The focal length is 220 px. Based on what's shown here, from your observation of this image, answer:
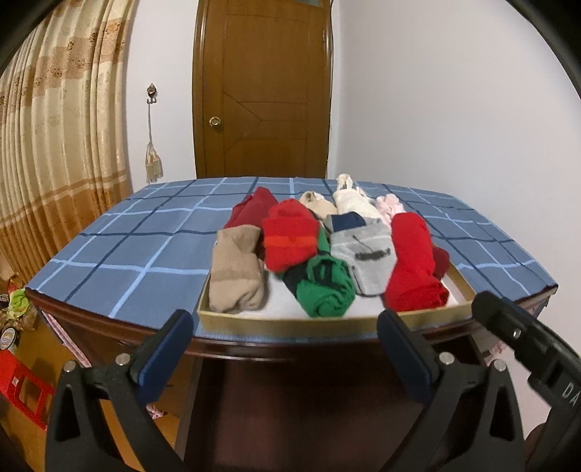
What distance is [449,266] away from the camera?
237 mm

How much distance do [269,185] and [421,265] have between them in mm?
458

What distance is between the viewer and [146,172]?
3.453 feet

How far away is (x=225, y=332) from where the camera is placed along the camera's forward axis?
0.595ft

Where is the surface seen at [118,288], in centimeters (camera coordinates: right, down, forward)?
(-20.8, 5.1, 22.1)

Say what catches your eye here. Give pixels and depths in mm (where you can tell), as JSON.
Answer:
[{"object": "shallow gold-rimmed drawer tray", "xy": [291, 321], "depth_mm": 168}, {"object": "green roll", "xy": [323, 287], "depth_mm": 193}, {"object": "blue checked cloth", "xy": [138, 247], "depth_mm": 303}, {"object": "red crate", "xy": [22, 381]}, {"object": "brown door", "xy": [265, 91], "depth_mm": 1073}, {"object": "beige roll", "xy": [236, 272], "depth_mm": 193}]

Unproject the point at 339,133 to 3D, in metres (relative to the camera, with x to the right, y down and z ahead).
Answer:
(0.377, -0.774, 1.336)

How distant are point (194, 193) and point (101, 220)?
9.94 inches

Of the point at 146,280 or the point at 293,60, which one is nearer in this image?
the point at 146,280

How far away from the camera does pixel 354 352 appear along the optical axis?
194mm

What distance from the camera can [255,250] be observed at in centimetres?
23.4

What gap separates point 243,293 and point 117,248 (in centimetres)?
27.2

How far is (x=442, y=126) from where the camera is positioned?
1.992 ft

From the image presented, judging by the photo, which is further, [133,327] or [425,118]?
[425,118]

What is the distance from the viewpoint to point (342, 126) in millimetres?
1279

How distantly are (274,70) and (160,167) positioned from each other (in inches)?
34.77

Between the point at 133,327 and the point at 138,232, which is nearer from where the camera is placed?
the point at 133,327

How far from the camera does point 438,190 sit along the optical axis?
0.72 metres
